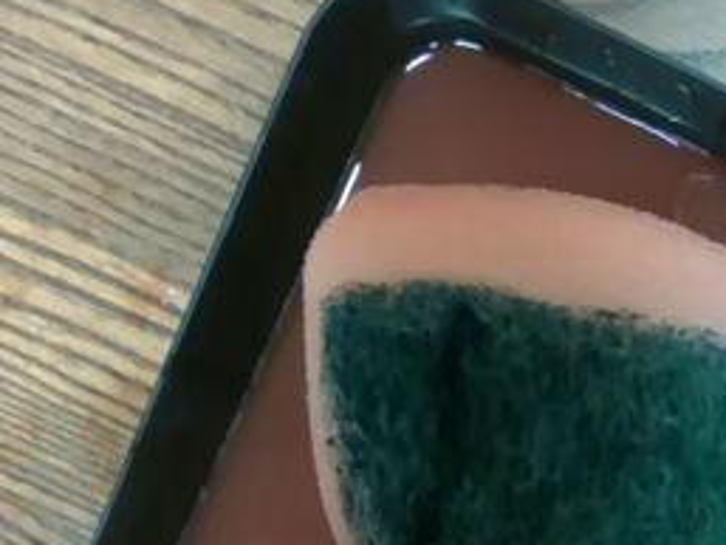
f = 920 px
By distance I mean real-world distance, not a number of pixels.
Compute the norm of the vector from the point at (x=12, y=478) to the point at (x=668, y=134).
18.6 cm.
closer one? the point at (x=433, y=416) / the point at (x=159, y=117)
The point at (x=433, y=416).
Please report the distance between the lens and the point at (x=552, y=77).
20.6 cm.
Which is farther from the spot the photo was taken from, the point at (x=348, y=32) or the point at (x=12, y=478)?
The point at (x=12, y=478).
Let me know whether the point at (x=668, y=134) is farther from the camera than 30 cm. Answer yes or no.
No.
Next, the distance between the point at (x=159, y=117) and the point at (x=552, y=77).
9.6 cm.
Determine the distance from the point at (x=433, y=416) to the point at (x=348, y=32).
13.3 cm.
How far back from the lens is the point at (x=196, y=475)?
22.5 cm.
